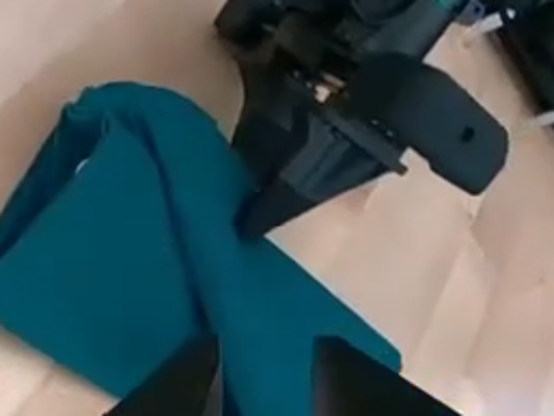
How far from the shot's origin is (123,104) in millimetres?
319

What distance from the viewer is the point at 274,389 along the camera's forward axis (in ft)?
1.160

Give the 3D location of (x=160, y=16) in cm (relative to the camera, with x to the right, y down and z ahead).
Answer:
(-6.3, -10.2, 37.2)

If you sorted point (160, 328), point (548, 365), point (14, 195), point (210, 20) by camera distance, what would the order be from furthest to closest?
point (548, 365) → point (210, 20) → point (160, 328) → point (14, 195)

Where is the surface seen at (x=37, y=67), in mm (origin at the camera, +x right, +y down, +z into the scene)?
(-109, -63, 309)

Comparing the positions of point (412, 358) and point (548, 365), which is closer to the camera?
point (412, 358)

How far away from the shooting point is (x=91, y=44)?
33.5 cm

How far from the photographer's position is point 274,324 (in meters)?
0.360

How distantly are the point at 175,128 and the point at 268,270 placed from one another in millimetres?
89

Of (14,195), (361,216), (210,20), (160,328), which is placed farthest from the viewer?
(361,216)

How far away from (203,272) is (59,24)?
136mm

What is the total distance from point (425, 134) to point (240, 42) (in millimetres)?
156

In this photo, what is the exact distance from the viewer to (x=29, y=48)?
1.013 feet

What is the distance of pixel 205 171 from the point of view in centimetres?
33.9

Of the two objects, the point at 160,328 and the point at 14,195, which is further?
the point at 160,328

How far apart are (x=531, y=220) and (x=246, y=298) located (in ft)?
1.169

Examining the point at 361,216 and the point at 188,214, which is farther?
the point at 361,216

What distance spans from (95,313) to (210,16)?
18.9 centimetres

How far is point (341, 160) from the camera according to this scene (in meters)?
0.323

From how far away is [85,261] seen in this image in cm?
29.7

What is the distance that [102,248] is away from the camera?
0.995 ft

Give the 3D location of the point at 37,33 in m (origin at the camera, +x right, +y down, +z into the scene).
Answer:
(-0.110, -0.080, 0.314)

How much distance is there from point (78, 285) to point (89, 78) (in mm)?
102
